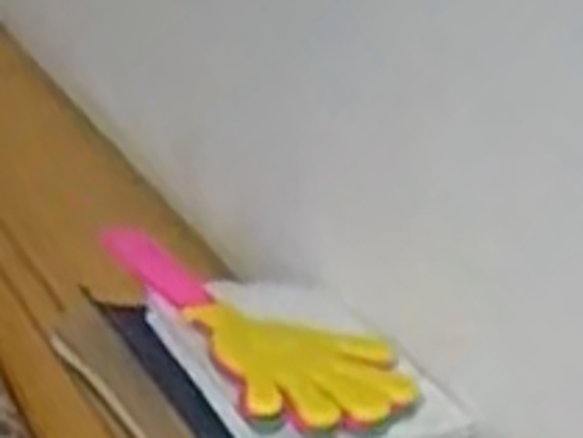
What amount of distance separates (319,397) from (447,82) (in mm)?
242

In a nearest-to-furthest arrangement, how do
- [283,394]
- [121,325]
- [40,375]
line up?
[283,394], [121,325], [40,375]

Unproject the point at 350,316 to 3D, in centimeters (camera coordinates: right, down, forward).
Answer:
(3.9, 6.6, 110.9)

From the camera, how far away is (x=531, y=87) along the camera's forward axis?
1020 mm

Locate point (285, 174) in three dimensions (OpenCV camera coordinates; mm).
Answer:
(-4, -34, 1246)

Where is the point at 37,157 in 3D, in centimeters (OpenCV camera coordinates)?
(-22.4, -5.4, 142.6)

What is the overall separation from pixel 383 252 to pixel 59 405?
0.266 meters

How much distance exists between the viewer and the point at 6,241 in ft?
4.429

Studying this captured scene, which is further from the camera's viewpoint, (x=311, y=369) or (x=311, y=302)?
(x=311, y=302)

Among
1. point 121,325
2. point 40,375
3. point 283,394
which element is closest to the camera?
point 283,394

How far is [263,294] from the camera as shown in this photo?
3.676 feet

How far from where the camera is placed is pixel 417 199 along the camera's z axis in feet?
3.637

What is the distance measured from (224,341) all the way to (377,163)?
0.191 metres

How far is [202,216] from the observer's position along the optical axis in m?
1.362

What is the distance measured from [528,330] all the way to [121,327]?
10.63 inches

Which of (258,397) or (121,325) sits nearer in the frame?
(258,397)

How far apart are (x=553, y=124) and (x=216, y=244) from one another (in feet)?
1.370

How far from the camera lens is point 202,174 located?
4.426 ft

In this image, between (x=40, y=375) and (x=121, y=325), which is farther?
(x=40, y=375)

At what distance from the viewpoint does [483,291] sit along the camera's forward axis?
3.384 feet

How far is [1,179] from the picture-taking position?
1.422 metres

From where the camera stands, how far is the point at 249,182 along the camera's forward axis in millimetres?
1289

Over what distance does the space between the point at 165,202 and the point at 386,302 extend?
30.1 centimetres
